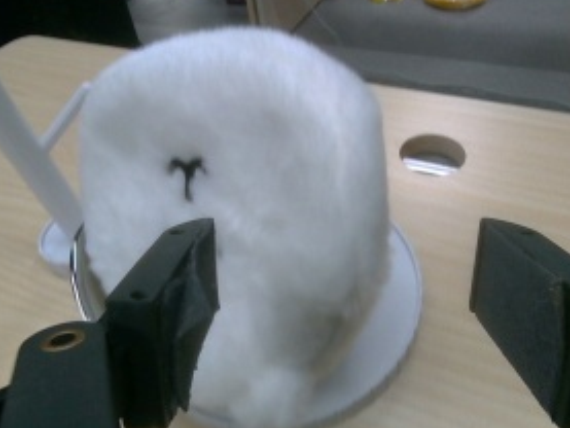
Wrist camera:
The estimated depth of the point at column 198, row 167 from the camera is 15.7cm.
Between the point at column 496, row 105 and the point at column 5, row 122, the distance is 35.9cm.
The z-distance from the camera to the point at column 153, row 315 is 6.8cm.
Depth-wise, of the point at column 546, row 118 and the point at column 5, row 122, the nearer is the point at column 5, row 122.
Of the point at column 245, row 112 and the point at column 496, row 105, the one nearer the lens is the point at column 245, row 112.
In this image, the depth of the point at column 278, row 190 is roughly 12.9cm.
